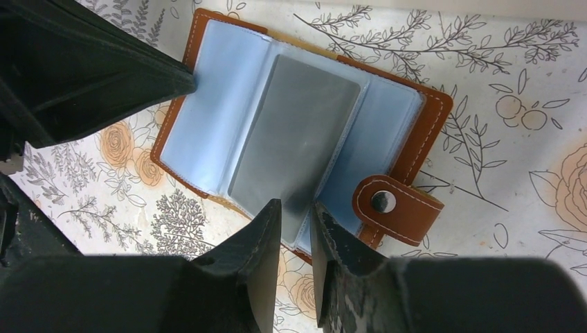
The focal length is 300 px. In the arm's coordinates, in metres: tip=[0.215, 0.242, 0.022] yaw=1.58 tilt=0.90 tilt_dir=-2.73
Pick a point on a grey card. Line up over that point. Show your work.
Grey card: pixel (297, 132)
Spot straight below the gripper: (299, 204)
Offset right in the picture ≈ -0.001 m
Offset up in the picture ≈ 0.037 m
Picture right, in the arm's axes = (cos(yaw), sin(yaw)) = (cos(1.58), sin(1.58)) = (-0.009, 1.000)
Picture up, in the arm's axes = (-sin(yaw), cos(yaw)) = (-1.000, -0.009)
Move = offset right × picture right + offset up × picture up = -0.001 × (-0.009, 1.000) + 0.037 × (-1.000, -0.009) = (-0.037, -0.001) m
Goal = tip + move = (0.215, 0.242) + (-0.037, -0.001) = (0.178, 0.241) m
Distance to move = √((-0.037)² + (-0.001)²) = 0.037 m
Lined up to begin with (within 0.02 m)? 0.037 ≥ 0.02, so no
